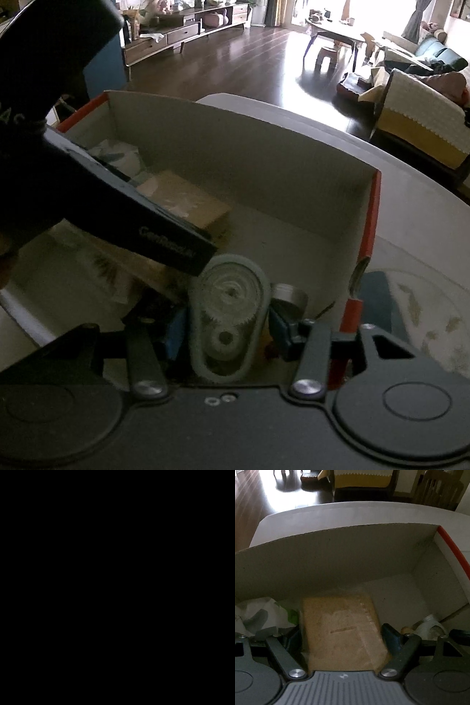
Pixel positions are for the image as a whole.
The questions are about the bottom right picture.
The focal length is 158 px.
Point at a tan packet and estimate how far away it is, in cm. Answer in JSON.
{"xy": [343, 632], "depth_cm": 13.9}
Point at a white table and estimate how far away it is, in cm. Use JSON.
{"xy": [366, 512], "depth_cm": 33.4}
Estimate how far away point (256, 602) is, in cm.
15.0
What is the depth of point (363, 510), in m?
0.338
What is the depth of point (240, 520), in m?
1.457
